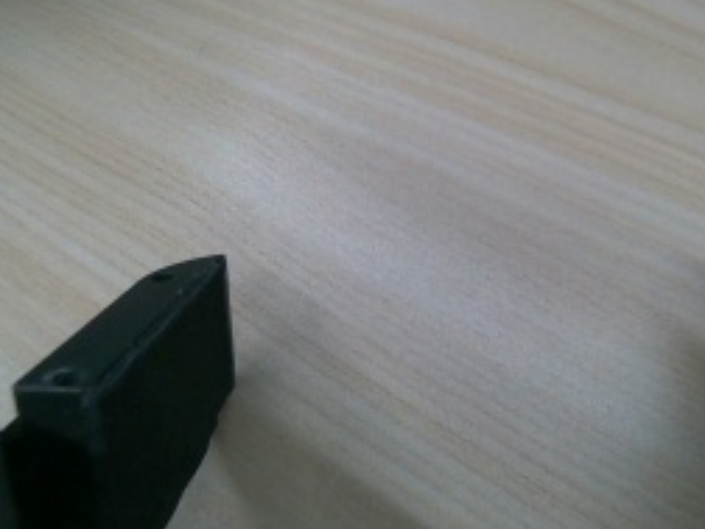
The range offset of pixel (588, 149) beyond pixel (202, 286) is 1.8 in.
In the depth comparison of pixel (255, 74) and pixel (393, 457), the closer one is pixel (393, 457).
Measured from the camera, pixel (535, 32) is 5.4 in away.
Relative to the camera, pixel (602, 23) sits at a depth of 5.4 in.
In this image, the depth of pixel (421, 284) is roughly 4.4 in.
